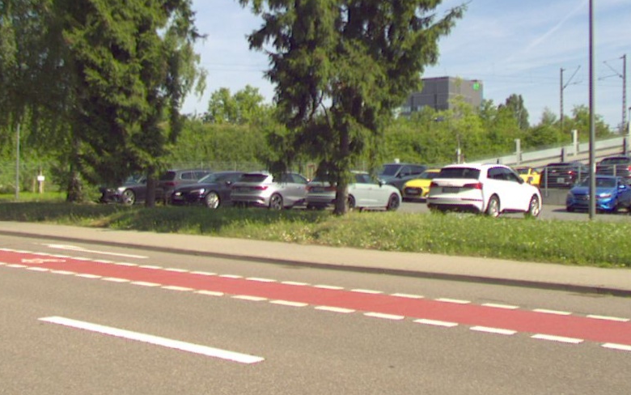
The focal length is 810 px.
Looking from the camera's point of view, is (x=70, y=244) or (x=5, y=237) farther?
(x=5, y=237)

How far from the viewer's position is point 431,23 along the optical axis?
2053 cm

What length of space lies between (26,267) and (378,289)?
6.60m

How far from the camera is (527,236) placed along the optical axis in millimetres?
17401

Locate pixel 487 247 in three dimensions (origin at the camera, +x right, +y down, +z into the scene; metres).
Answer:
(3.56, 1.00, 17.34)

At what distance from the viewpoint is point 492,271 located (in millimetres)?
15151

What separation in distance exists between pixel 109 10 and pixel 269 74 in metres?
6.38

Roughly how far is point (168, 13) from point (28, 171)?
1534 inches

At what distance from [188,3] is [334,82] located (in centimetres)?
800

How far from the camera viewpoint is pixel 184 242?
2074 cm

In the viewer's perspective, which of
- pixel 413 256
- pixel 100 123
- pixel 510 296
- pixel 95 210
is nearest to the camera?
pixel 510 296

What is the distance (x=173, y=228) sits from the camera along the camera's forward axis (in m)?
22.9

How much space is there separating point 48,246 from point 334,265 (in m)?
8.37

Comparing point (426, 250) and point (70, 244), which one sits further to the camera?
point (70, 244)

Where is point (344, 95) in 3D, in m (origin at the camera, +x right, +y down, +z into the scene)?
(0.69, -2.47, 20.05)

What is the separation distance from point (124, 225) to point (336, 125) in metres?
8.02

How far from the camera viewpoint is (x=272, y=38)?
20.1m

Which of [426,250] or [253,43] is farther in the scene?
[253,43]

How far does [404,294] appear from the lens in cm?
1233

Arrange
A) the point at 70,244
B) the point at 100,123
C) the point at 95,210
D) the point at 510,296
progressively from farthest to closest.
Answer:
the point at 95,210
the point at 100,123
the point at 70,244
the point at 510,296

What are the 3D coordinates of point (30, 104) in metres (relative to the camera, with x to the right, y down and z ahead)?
(-10.00, -3.19, 27.46)

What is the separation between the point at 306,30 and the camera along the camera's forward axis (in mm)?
20780

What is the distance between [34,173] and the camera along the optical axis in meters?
60.1
